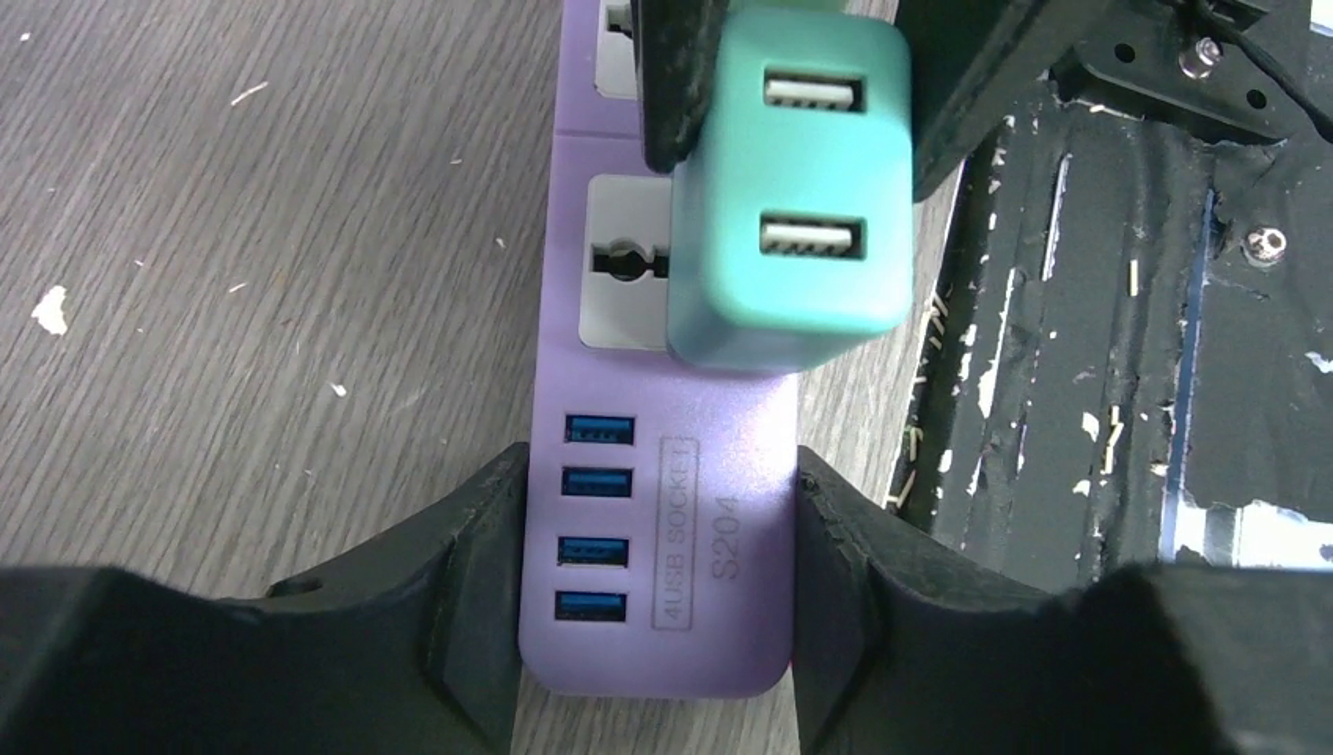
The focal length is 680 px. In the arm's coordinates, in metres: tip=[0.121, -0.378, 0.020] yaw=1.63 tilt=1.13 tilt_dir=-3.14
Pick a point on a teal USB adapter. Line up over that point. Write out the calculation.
Teal USB adapter: pixel (793, 228)
Spot straight below the gripper: (654, 463)
Offset right in the picture: about 0.008 m
Offset up in the picture: about 0.017 m
Picture right, in the arm's axes = (cos(yaw), sin(yaw)) = (cos(1.63), sin(1.63)) = (-0.059, 0.998)
Picture up, in the arm's axes = (-sin(yaw), cos(yaw)) = (-0.998, -0.059)
Move = offset right * picture right + offset up * picture up = 0.008 * (-0.059, 0.998) + 0.017 * (-0.998, -0.059) = (-0.017, 0.007) m
New position = tip + move = (0.121, -0.378) + (-0.017, 0.007) = (0.104, -0.371) m
Distance to move = sqrt((-0.017)^2 + 0.007^2) = 0.018 m
Lined up already (within 0.02 m)? 0.018 < 0.02, so yes
